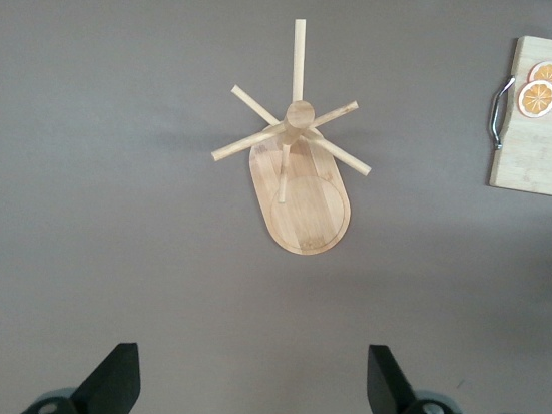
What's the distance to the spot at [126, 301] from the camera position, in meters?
It's roughly 0.638 meters from the lens.
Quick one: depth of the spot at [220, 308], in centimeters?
64.5 centimeters.
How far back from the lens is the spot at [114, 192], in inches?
Somewhere near 24.5 inches.
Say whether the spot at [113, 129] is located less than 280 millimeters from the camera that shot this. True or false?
false
